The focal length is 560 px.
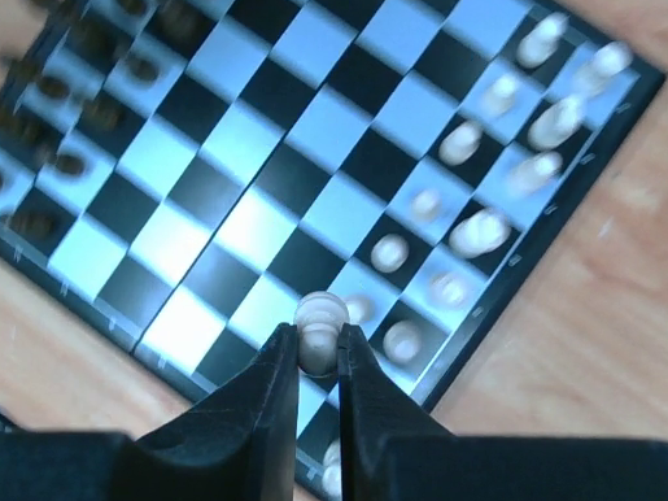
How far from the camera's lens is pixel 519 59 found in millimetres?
282

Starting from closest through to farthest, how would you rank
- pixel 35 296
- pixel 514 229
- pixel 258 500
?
1. pixel 258 500
2. pixel 514 229
3. pixel 35 296

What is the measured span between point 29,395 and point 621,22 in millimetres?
380

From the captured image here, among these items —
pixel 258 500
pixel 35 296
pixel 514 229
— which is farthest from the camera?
pixel 35 296

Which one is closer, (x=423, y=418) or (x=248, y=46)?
(x=423, y=418)

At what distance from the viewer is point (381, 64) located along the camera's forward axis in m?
0.29

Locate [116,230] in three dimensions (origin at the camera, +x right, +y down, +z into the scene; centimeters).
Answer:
(-11.3, -1.0, 29.1)

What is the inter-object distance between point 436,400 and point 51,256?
0.697 feet

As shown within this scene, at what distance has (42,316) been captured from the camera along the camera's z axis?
307 millimetres

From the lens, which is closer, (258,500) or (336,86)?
(258,500)

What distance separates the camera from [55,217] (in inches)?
11.57

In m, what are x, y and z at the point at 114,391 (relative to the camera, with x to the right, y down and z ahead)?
(-0.119, 0.077, 0.303)

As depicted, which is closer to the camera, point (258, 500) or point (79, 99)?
point (258, 500)

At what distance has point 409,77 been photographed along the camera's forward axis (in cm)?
28.5

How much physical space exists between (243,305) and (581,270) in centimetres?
17.8

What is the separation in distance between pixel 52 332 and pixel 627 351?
30.9 cm

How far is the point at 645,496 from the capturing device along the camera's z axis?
0.100ft

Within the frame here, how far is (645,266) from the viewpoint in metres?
0.29

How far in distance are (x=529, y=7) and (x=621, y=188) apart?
106 mm

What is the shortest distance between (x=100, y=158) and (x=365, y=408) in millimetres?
253

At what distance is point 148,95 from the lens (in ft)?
0.96

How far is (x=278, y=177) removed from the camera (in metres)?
0.29

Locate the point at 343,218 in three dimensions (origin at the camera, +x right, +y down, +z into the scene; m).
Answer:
(0.005, -0.016, 0.283)
